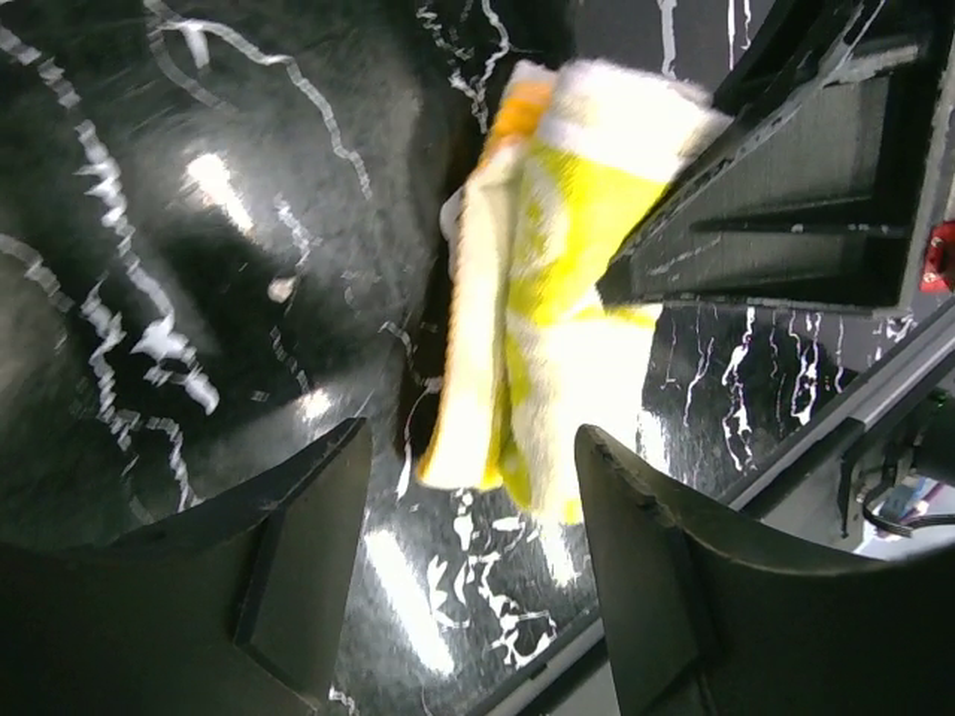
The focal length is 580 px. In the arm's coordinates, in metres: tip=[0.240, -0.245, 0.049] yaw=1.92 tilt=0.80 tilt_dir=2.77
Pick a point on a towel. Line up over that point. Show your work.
Towel: at (591, 137)
Where the gripper would land: (400, 393)
Gap right in the image ~ 0.029 m
Gap up in the image ~ 0.074 m
Image right, in the arm's axes = (cos(yaw), sin(yaw)) = (cos(1.92), sin(1.92)) = (-0.342, 0.940)
Image up, in the arm's axes = (-sin(yaw), cos(yaw)) = (-0.940, -0.342)
Move = gap right * image right + gap up * image up = 0.029 * (-0.342, 0.940) + 0.074 * (-0.940, -0.342) = (-0.079, 0.002) m
Goal = tip + move = (0.240, -0.245) + (-0.079, 0.002) = (0.161, -0.243) m
Length of the move = sqrt((-0.079)**2 + 0.002**2) = 0.079 m
Lined up before the move (within 0.02 m)? 0.079 >= 0.02, so no
